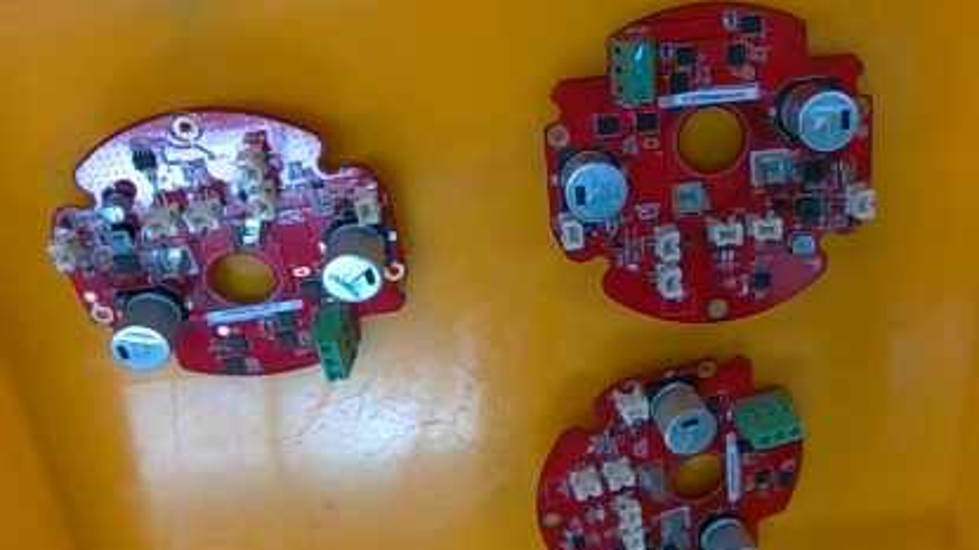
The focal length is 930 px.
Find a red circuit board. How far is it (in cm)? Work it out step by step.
Position in the image: (171, 201)
Edges: (77, 167), (376, 313)
Size in pixels = sqrt((376 - 77)**2 + (313 - 167)**2) = 333 px
True size ~ 9.0 cm
Distance = focal length * true size / size in pixels = 930 * 9.0 / 333 = 25.1 cm
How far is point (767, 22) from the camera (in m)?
0.250
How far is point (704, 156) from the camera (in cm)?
26.1
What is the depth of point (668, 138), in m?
0.255
